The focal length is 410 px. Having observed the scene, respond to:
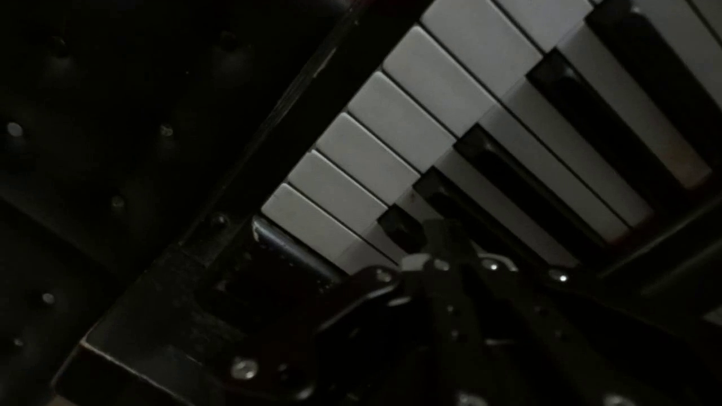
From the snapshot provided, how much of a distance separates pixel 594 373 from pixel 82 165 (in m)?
0.603

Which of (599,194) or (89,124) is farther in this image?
(89,124)

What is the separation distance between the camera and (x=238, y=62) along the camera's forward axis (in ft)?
1.473

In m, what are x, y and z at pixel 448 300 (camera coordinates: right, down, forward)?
(0.021, 0.024, 0.102)

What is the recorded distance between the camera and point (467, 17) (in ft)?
0.535

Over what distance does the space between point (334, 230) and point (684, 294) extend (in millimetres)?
159

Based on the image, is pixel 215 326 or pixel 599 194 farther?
pixel 215 326

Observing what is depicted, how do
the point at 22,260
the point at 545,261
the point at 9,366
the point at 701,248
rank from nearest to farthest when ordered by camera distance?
1. the point at 701,248
2. the point at 545,261
3. the point at 22,260
4. the point at 9,366

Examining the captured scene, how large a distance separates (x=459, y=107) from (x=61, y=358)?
32.05 inches

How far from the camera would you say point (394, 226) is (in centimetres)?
20.5

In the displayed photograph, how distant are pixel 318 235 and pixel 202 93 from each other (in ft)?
1.083

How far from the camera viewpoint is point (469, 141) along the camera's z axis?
185 mm

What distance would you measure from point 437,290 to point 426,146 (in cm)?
9.4

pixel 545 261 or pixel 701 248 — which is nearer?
pixel 701 248

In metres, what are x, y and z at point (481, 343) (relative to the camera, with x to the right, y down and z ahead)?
(0.025, 0.029, 0.087)

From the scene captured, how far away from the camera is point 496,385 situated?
0.073 meters

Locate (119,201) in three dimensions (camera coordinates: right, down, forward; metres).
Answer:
(-0.321, -0.005, 0.543)

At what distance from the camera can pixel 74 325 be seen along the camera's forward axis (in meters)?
0.659

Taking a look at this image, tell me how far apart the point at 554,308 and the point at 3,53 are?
2.010 ft

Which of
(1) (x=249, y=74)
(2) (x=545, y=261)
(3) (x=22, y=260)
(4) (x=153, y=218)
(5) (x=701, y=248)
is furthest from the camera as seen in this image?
(3) (x=22, y=260)

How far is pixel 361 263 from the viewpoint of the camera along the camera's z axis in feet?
0.730

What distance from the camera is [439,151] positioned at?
19.0cm

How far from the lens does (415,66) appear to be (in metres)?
0.173
